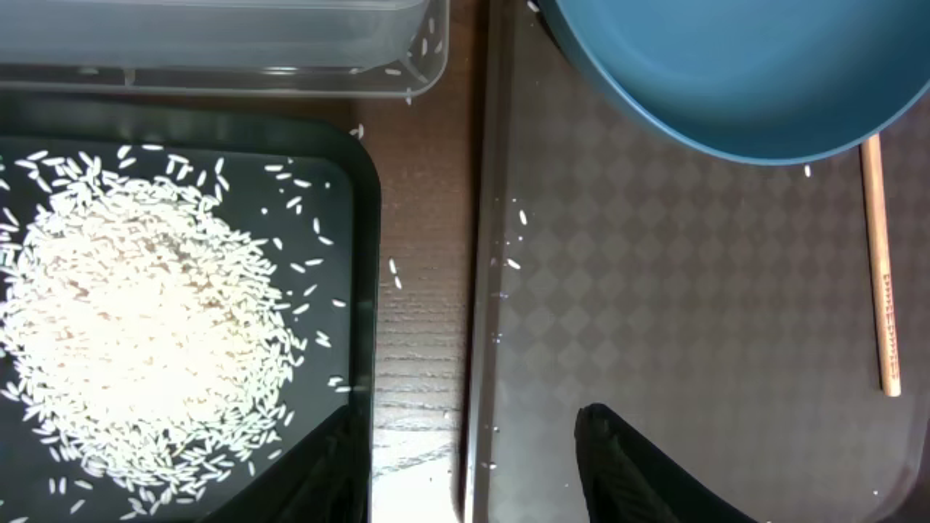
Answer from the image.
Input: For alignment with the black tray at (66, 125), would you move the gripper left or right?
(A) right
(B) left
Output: (B)
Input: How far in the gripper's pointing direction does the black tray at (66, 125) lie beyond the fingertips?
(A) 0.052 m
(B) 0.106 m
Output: (B)
